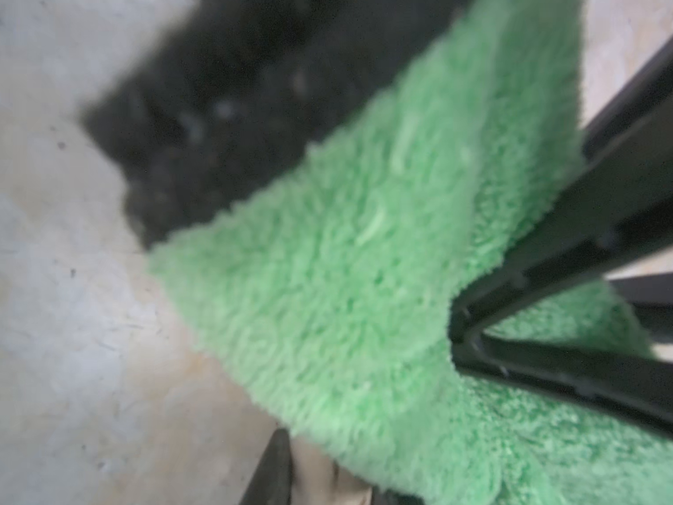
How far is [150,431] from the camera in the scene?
7.7 centimetres

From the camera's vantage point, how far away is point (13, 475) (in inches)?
2.59

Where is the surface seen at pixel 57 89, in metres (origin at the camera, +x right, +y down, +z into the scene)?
(-0.070, -0.038, 0.073)

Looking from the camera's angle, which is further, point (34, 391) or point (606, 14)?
point (606, 14)

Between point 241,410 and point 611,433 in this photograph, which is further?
point 241,410

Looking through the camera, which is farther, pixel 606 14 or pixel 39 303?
pixel 606 14

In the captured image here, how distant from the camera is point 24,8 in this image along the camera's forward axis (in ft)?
0.233

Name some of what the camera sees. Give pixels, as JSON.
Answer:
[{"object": "cloth", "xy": [346, 266]}]

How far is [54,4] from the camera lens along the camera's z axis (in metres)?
0.073

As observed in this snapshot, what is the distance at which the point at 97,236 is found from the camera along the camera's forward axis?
7.5 centimetres

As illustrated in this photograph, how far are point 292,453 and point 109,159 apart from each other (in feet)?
0.289

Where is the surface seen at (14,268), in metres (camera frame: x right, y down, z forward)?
(-0.079, 0.004, 0.068)

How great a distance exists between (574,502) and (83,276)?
13.5 centimetres

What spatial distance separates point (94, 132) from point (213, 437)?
0.085 m

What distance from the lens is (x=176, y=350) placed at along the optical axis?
0.263 feet

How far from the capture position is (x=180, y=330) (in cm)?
8.1

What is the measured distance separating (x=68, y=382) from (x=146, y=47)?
8.5cm

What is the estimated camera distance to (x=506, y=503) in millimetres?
76
